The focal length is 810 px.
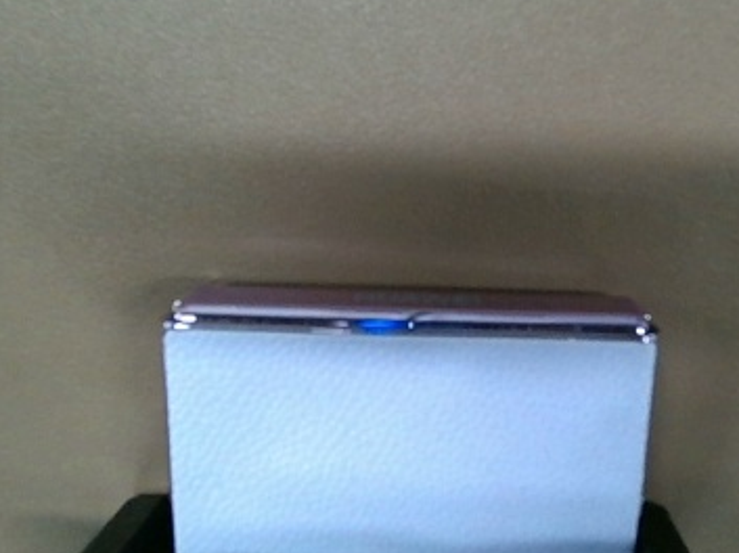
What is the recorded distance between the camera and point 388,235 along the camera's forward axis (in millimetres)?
133

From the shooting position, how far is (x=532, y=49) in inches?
4.81

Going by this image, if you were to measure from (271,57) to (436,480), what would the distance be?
0.231 feet

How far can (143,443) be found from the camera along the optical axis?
5.88 inches

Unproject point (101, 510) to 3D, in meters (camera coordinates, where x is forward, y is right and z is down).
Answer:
(0.154, -0.048, 0.042)

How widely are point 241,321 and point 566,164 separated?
0.056 metres

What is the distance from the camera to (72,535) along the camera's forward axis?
15.6 centimetres

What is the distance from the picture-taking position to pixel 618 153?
0.411ft

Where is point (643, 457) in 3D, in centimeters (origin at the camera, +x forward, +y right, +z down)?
(12.2, 4.2, 2.8)

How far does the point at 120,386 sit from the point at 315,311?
0.044m

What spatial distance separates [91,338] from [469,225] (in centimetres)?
6.8

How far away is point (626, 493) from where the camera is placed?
123 millimetres

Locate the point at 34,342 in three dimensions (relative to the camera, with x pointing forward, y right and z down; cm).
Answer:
(14.6, -5.7, 1.1)

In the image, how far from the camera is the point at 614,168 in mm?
126

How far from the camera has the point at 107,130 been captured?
134 mm

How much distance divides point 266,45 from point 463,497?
76 millimetres

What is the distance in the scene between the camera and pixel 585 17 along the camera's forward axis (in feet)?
0.394

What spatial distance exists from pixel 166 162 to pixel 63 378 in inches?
1.70
